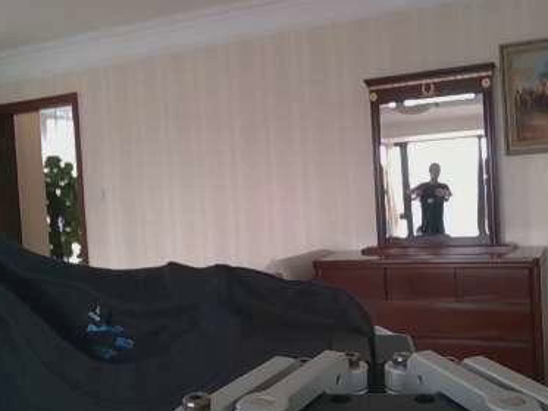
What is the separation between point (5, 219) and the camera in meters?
4.852

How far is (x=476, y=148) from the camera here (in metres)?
3.077

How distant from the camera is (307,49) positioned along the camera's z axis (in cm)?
357.9

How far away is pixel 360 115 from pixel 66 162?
2444mm

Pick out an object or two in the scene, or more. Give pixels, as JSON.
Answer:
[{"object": "shirt", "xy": [25, 370]}]

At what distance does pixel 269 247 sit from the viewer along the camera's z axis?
377.2 cm

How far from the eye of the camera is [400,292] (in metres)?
2.873

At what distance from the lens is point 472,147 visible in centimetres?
308.6

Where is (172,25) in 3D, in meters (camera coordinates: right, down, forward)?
(-0.683, -1.235, 4.050)

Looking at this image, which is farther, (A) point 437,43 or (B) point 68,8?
(B) point 68,8

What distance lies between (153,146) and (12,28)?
4.042 feet

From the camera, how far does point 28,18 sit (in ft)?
12.948

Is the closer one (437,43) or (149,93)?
(437,43)

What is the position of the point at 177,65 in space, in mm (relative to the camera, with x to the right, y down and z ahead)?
(-653, -963, 4051)

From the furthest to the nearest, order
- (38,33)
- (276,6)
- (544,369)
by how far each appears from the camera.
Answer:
1. (38,33)
2. (276,6)
3. (544,369)

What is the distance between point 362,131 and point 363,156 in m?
0.150

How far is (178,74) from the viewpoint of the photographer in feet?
13.282

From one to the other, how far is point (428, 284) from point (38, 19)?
306.0 centimetres
